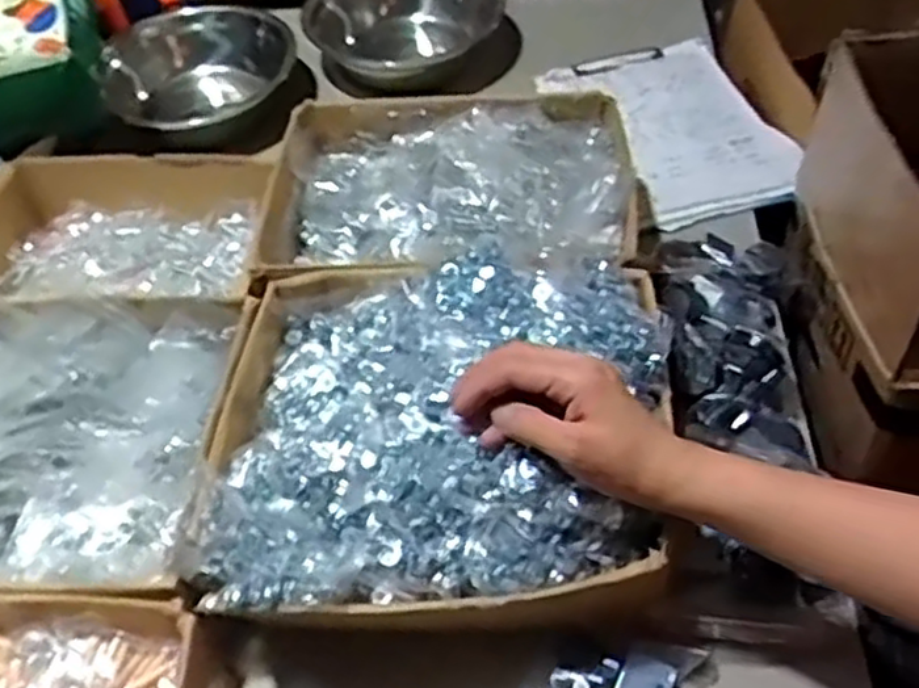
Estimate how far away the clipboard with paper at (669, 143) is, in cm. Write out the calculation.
Endpoints: (535, 80), (794, 193)
Real size ≈ 33.0 cm
Apparent size = √((794 - 535)² + (193 - 80)²) = 283 px
Focal length ≈ 900 px
Distance from the camera = focal length · real size / apparent size = 900 · 33.0 / 283 = 104.9 cm
